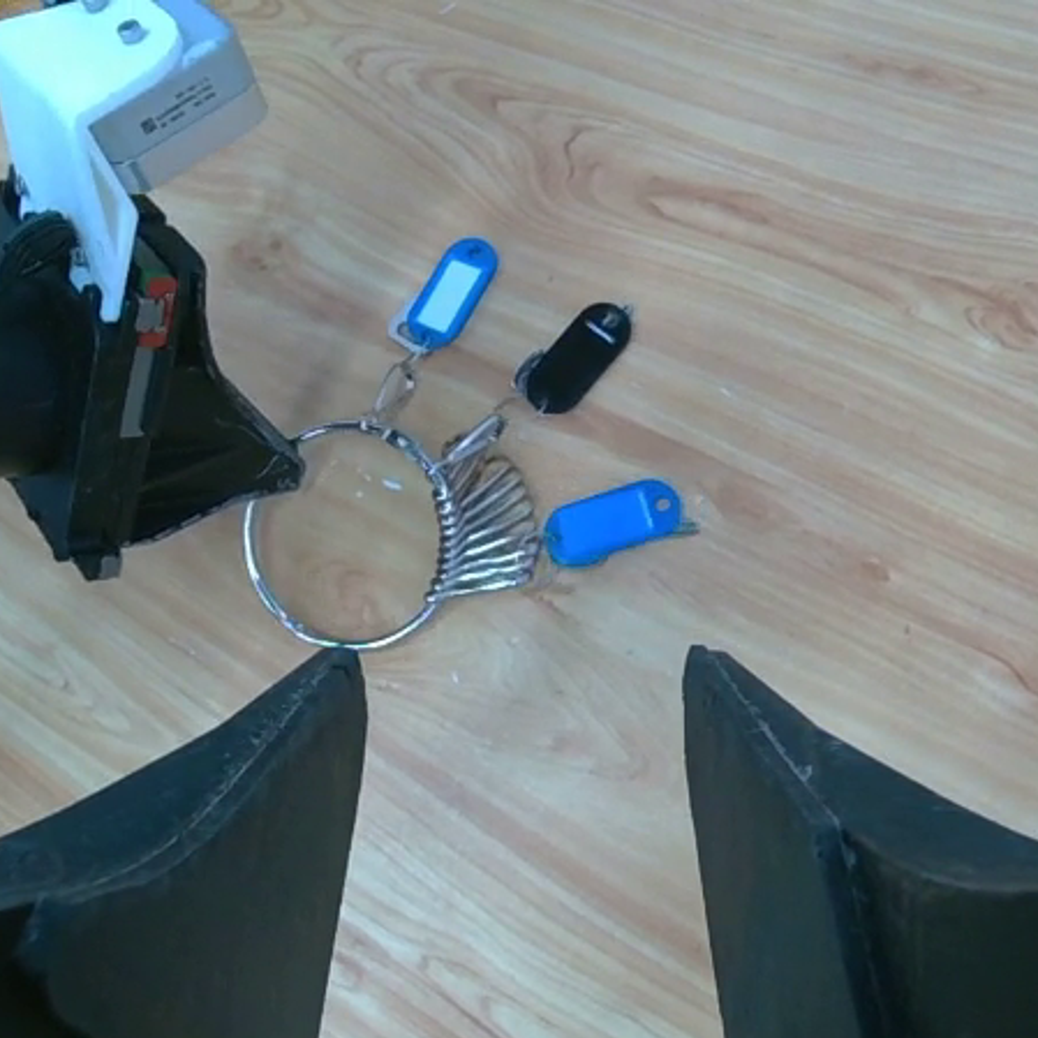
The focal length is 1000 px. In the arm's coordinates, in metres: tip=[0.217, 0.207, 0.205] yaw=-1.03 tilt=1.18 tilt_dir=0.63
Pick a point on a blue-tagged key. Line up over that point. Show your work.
Blue-tagged key: at (611, 521)
Where the gripper would land: (643, 768)
Gap right in the picture ≈ -0.007 m
Gap up in the picture ≈ 0.082 m
Picture right, in the arm's axes = (cos(yaw), sin(yaw)) = (cos(-1.03), sin(-1.03)) = (0.515, -0.857)
Picture up, in the arm's axes = (-sin(yaw), cos(yaw)) = (0.857, 0.515)
Move = gap right × picture right + gap up × picture up = -0.007 × (0.515, -0.857) + 0.082 × (0.857, 0.515) = (0.067, 0.048) m
Goal = tip + move = (0.217, 0.207) + (0.067, 0.048) = (0.284, 0.255) m
Length of the move = √(0.067² + 0.048²) = 0.082 m
Already lined up (within 0.02 m)? 0.082 ≥ 0.02, so no
